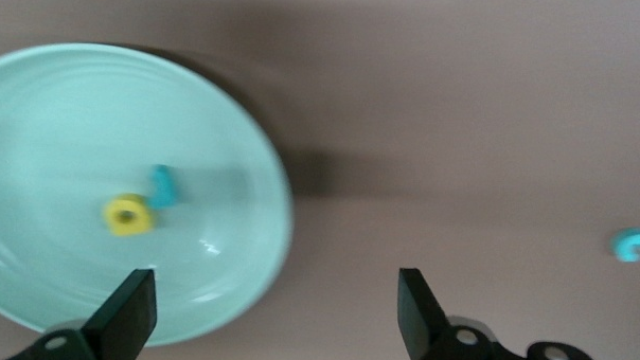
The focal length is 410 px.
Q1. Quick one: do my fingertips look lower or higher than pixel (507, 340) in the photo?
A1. The fingertips are higher in the photo.

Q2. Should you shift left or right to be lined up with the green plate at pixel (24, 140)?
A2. With respect to the fingers, the green plate at pixel (24, 140) is located on the left.

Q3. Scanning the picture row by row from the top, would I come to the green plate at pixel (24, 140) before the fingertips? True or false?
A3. True.

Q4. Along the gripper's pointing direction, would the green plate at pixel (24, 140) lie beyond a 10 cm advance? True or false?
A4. False

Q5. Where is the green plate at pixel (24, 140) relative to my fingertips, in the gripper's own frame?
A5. The fingertips will meet the green plate at pixel (24, 140) after a gripper-frame move of 14.6 cm to the left, 4.6 cm up and 6.7 cm forward.

